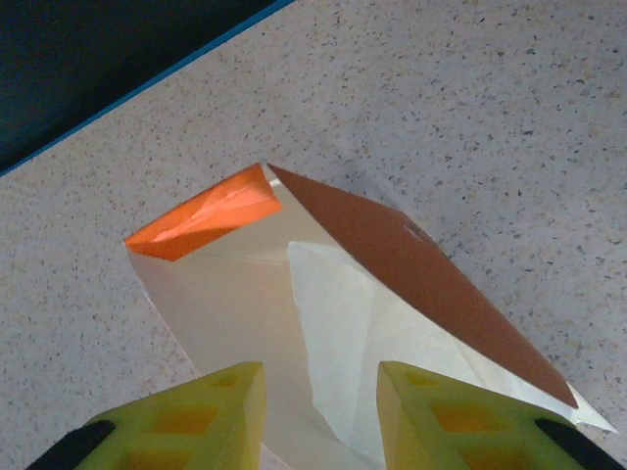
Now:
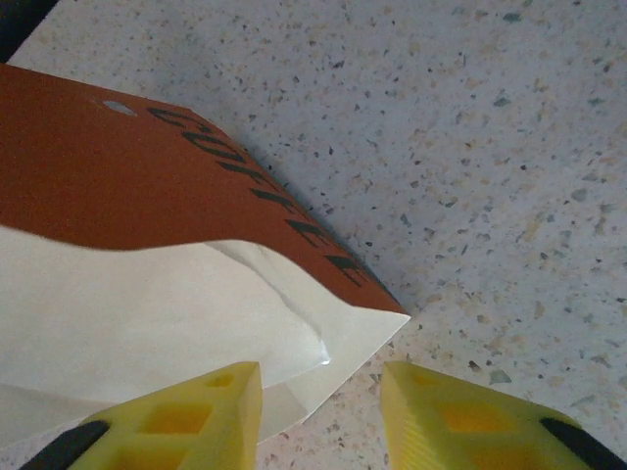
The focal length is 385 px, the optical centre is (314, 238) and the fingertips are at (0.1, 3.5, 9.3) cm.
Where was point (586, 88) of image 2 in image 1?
out of view
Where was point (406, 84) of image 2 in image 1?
[585, 156]
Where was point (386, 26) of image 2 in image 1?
[570, 113]
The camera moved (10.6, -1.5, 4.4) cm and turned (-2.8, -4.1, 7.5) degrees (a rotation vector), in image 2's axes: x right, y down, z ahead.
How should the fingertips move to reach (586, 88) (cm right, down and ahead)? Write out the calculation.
Match in image 1: out of view, so can't triangulate
Depth by eye: about 10.5 cm
Right of the camera = (x - centre x) * depth / focal length = (586 - 314) * 10.5 / 385 = 7.4 cm
Down from the camera = (y - centre y) * depth / focal length = (88 - 238) * 10.5 / 385 = -4.1 cm
From the fingertips = (right, down, depth) - fingertips = (7.4, -4.1, 10.5) - (0.1, 3.5, 9.3) = (7.3, -7.6, 1.2) cm
Would closing now pinch that exact spot? no
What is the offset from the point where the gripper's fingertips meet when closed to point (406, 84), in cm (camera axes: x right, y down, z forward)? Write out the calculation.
Match in image 1: (585, 156)
Lens distortion: small
Corrected for the turn = (585, 156) rotated by (2.8, 4.1, -7.5) degrees = (617, 92)
Shift in x = 617 - 406 = 211 px
Pixels from centre = 617 - 314 = 303 px
Depth = (focal length * move right - pixels from centre * move ahead) / shift = (385 * 10.6 - 303 * 4.4) / 211 = (4081 - 1333.2) / 211 = 2747.8 / 211 = 13.0 cm
Right of the camera = (x - centre x) * depth / focal length = (406 - 314) * 13.0 / 385 = 3.1 cm
Down from the camera = (y - centre y) * depth / focal length = (84 - 238) * 13.0 / 385 = -5.2 cm
From the fingertips = (right, down, depth) - fingertips = (3.1, -5.2, 13.0) - (0.1, 3.5, 9.3) = (3.0, -8.7, 3.7) cm
Would closing now pinch that exact spot? no
